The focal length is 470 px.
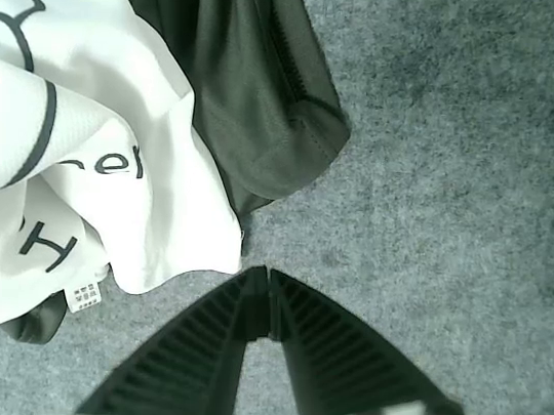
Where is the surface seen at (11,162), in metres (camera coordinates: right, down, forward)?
(-0.066, -0.011, 0.119)

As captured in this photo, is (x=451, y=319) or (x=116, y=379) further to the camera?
(x=451, y=319)

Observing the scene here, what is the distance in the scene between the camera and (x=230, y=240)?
18.4cm

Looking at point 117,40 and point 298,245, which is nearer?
point 117,40

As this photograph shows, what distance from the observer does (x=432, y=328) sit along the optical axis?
195mm

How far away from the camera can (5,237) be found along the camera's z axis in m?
0.135

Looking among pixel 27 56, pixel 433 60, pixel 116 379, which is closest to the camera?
pixel 116 379

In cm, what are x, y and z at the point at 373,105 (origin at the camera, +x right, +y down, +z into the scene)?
(3.6, -3.8, 17.0)

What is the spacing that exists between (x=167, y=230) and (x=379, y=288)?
8.8 centimetres

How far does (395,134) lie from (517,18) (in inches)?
2.23

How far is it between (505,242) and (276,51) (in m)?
0.114

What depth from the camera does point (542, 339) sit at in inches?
7.62

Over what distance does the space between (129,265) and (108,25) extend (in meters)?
0.082

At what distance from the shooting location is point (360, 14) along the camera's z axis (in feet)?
0.530

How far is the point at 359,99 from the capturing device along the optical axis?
170 millimetres

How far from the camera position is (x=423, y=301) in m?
0.191

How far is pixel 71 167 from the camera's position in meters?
0.140
